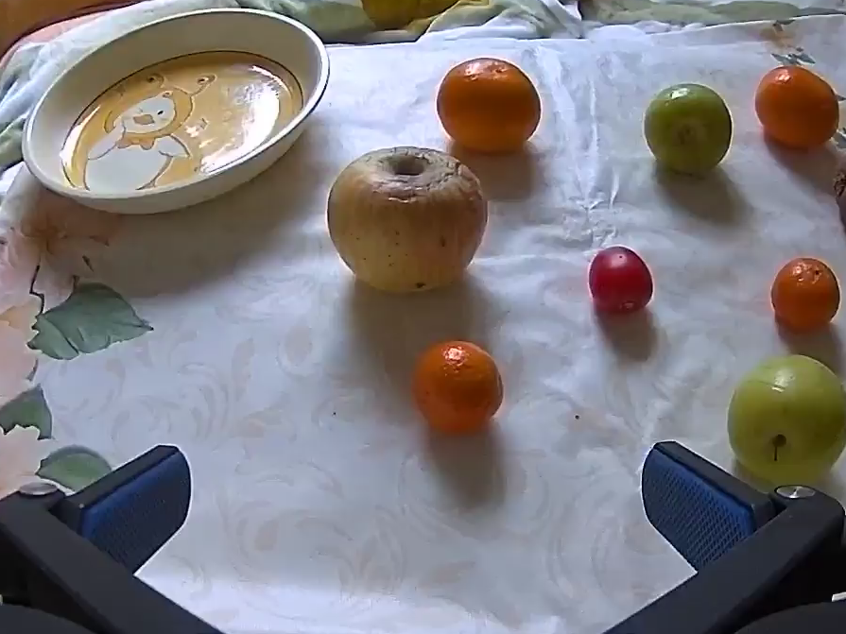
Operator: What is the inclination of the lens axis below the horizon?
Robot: 54 deg
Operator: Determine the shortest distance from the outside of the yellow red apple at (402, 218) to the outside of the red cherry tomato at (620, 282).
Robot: 5.5 centimetres
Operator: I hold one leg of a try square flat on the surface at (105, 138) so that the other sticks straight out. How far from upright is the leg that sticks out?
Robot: 2 deg
